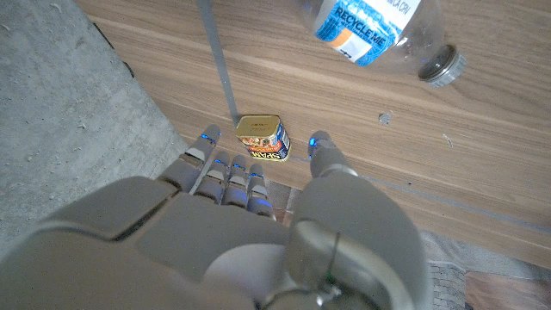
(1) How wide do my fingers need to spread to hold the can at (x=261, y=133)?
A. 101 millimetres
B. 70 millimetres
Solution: A
